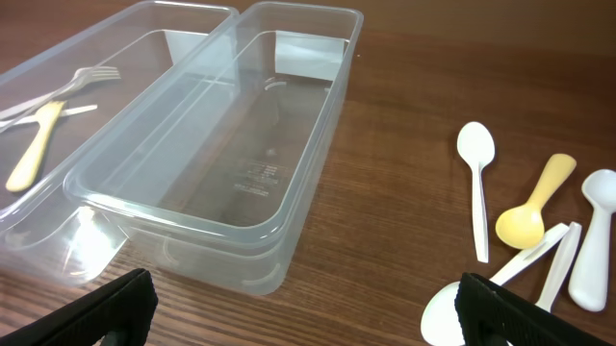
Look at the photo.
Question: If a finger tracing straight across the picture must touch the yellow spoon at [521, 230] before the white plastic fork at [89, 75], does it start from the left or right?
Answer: right

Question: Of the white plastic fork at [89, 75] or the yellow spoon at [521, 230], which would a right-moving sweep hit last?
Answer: the yellow spoon

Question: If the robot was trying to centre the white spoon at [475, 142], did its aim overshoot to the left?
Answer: yes

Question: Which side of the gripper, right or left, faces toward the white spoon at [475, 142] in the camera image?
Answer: right

